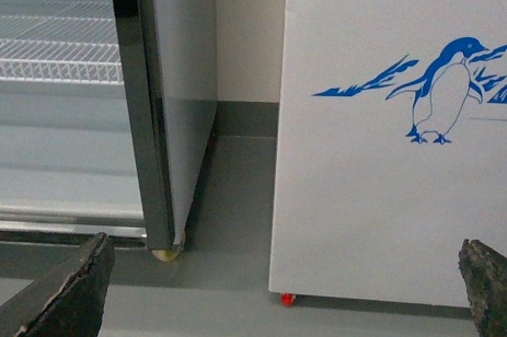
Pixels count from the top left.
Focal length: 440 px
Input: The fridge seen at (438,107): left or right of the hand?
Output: Right.
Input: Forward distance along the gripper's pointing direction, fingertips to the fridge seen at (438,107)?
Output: About 356 millimeters.
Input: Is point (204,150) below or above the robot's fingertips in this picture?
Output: Above.
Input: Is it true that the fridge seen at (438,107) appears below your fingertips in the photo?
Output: No.
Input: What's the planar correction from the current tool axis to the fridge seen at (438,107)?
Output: Right 197 millimeters, down 115 millimeters.
